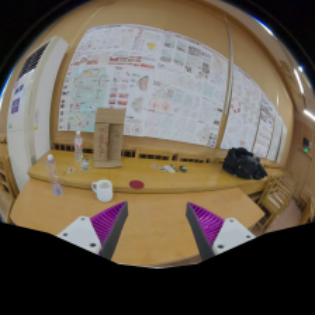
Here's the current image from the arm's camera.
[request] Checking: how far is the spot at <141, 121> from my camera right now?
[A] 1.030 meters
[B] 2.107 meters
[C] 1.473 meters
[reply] A
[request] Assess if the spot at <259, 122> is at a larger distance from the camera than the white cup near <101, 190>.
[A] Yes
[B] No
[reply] A
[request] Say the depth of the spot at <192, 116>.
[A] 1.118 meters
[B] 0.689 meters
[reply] A
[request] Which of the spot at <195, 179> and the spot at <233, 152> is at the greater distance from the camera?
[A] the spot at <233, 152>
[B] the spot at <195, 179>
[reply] A
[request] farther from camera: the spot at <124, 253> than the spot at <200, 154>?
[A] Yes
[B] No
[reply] B
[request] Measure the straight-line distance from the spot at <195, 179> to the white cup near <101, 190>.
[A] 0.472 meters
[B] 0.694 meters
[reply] B
